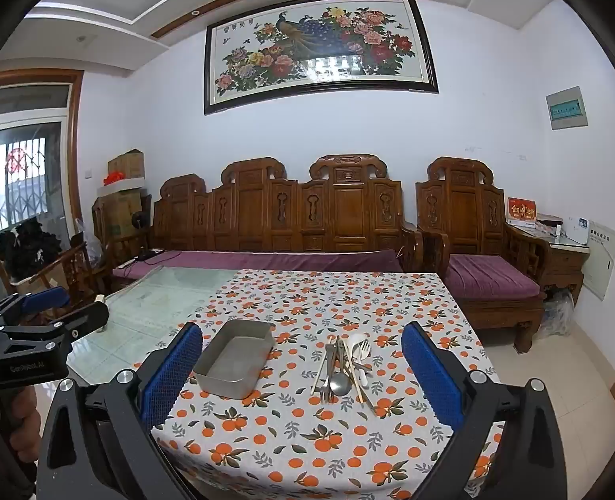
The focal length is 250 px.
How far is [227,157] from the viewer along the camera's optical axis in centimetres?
175.9

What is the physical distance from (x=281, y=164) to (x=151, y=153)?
1.413m

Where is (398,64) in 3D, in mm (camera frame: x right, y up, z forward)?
(648, 1313, 1275)

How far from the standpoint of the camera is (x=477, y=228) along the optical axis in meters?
1.367

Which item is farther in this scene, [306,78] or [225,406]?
[306,78]

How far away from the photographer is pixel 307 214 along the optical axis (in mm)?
1650

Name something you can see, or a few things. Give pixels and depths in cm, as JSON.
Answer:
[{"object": "armchair", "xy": [482, 248], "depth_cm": 135.2}]

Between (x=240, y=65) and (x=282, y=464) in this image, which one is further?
(x=240, y=65)

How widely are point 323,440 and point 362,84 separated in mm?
1852

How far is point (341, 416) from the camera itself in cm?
35.1

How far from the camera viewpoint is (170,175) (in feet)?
6.303

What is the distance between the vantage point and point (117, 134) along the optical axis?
1.850 metres

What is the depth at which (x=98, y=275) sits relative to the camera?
57.66 inches

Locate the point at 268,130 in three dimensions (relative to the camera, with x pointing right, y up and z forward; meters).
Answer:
(-0.279, 0.881, 1.636)

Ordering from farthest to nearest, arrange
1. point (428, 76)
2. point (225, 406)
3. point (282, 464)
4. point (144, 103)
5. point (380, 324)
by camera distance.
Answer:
point (144, 103) → point (428, 76) → point (380, 324) → point (225, 406) → point (282, 464)

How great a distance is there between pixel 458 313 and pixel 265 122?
5.578 ft

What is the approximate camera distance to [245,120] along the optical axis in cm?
165.2

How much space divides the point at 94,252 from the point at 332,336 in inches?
80.70
